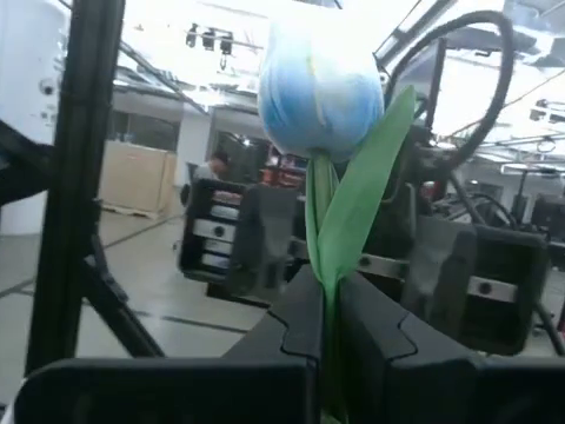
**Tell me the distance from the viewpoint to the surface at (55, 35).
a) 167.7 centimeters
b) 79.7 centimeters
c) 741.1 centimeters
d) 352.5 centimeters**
d)

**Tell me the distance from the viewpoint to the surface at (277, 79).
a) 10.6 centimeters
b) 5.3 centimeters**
a)

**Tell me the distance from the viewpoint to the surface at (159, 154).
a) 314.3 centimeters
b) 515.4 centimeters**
b)

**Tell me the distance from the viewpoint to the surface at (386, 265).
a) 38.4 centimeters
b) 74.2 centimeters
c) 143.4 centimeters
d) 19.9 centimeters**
d)

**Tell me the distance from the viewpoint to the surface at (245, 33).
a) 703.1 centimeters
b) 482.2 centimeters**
b)

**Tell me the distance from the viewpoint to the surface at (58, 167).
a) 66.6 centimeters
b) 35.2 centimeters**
b)

